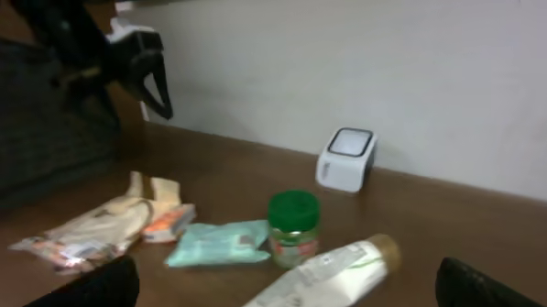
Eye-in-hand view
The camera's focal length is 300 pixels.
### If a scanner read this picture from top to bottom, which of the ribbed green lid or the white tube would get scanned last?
the white tube

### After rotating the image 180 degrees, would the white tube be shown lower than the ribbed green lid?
no

